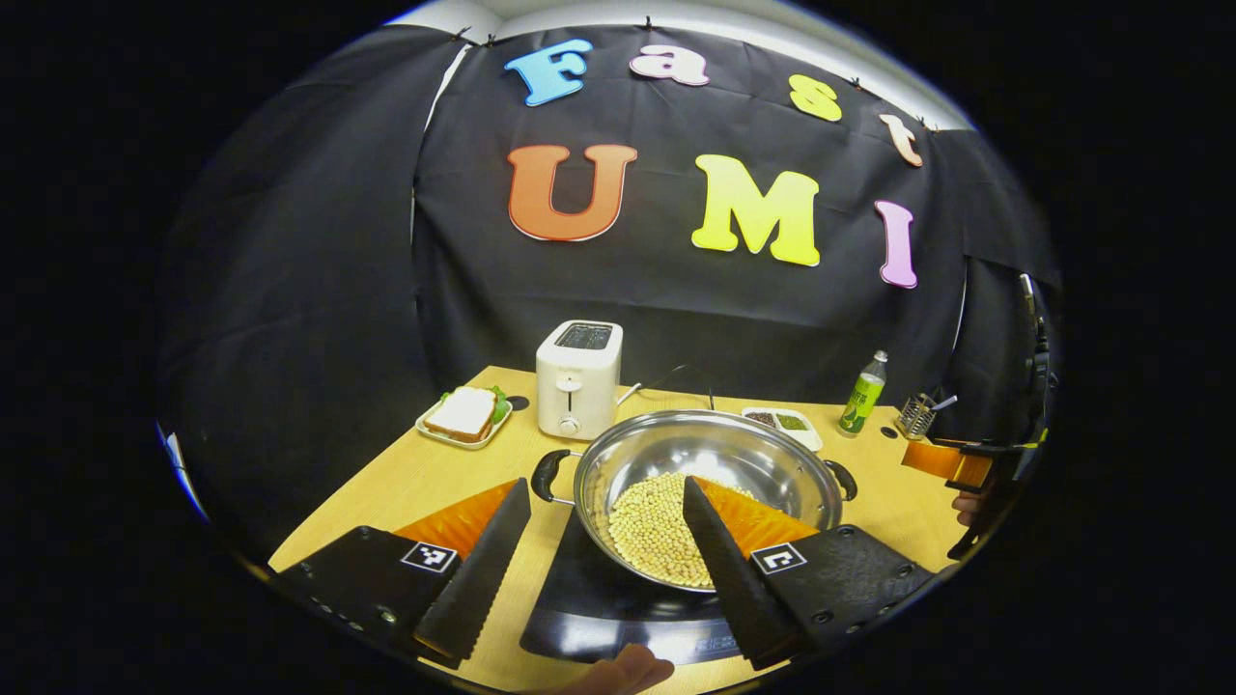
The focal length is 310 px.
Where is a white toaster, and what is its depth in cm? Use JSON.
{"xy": [581, 348], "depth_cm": 44.3}
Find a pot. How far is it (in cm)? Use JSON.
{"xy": [715, 445], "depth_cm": 35.7}
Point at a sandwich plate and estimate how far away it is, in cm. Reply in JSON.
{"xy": [469, 445], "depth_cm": 38.9}
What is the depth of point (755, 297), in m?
0.648
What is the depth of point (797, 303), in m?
0.640
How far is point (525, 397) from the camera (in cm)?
56.3
